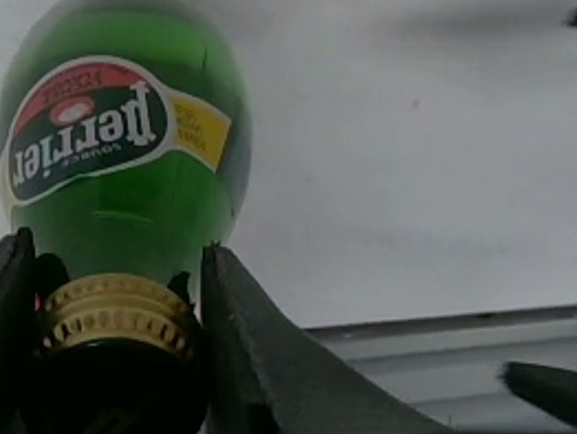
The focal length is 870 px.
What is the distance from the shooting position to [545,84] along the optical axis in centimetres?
41.8

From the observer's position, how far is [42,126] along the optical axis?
17.3cm

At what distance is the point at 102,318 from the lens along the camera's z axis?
0.344 ft

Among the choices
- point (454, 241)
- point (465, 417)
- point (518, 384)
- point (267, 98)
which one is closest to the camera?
point (518, 384)

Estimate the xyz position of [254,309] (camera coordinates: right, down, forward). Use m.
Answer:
(-0.005, 0.012, 0.117)

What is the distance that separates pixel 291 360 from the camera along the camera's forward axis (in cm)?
9.7

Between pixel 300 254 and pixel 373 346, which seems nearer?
pixel 300 254

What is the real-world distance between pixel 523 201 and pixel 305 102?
4.99 inches

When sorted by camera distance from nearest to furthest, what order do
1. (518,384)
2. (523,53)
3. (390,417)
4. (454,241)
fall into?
1. (390,417)
2. (518,384)
3. (523,53)
4. (454,241)

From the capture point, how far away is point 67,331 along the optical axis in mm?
99

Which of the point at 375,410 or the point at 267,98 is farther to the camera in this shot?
the point at 267,98

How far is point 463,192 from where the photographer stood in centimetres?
42.6

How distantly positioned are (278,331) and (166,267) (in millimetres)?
51

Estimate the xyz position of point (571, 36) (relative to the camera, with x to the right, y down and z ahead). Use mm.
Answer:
(128, -83, 413)

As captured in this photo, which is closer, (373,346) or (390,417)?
(390,417)

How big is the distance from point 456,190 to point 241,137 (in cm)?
24.0

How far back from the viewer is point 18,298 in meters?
0.121

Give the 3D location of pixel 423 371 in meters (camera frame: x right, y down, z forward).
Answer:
(0.067, 0.077, 0.457)

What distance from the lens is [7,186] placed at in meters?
0.176

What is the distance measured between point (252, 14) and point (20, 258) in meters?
0.246

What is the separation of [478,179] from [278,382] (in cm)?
35.2

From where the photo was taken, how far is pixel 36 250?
0.502 ft

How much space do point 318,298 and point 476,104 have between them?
11.7 centimetres
